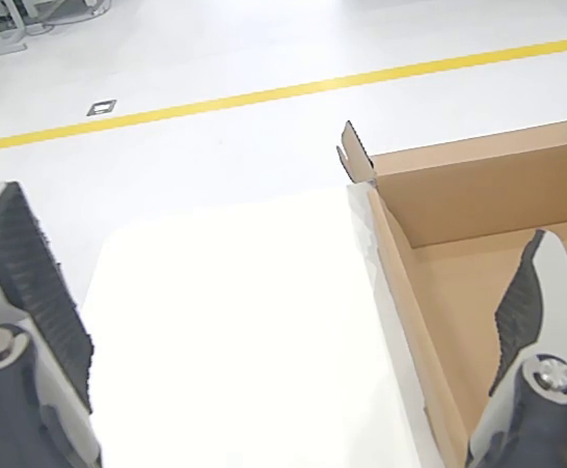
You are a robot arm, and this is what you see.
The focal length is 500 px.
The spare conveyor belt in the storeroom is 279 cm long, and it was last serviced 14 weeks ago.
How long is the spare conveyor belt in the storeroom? 279 cm
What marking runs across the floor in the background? A straight yellow stripe runs across the floor.
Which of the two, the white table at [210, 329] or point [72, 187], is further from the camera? point [72, 187]
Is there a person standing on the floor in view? No, there is nobody standing in view.
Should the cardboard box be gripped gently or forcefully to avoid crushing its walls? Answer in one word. Gently
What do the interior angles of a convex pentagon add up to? The interior angles of a convex pentagon add up to 540 degrees.
